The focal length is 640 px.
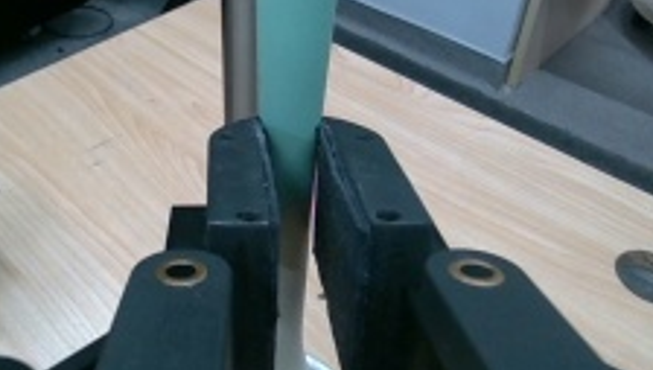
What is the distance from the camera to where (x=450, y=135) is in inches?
23.40

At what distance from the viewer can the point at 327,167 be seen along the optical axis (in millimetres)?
95

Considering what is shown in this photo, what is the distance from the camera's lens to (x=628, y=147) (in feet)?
5.09

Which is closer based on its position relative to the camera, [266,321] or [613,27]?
[266,321]

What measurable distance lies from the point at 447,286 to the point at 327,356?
1.190 ft

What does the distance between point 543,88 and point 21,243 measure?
1.49 meters

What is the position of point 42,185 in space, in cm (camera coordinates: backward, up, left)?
(-50.7, -0.1, 23.8)

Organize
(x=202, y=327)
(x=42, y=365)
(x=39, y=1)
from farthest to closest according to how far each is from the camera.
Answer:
(x=39, y=1) → (x=42, y=365) → (x=202, y=327)

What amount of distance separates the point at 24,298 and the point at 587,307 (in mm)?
389

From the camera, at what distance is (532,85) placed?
5.614 ft

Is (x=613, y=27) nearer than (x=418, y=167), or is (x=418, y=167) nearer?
(x=418, y=167)

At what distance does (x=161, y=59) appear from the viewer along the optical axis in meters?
0.65

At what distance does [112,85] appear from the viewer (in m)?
0.61

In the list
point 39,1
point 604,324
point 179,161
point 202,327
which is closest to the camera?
point 202,327

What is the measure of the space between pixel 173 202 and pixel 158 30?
10.76 inches

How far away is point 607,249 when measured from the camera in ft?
1.67

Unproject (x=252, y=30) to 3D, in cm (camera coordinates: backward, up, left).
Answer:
(-17.5, 4.3, 2.1)

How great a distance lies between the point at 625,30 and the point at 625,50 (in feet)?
0.39

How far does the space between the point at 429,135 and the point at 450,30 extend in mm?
1231

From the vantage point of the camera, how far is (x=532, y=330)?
0.213ft

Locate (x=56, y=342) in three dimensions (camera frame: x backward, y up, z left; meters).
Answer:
(-0.408, -0.105, 0.178)

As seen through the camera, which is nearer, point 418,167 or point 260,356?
point 260,356

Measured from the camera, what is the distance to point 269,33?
88mm
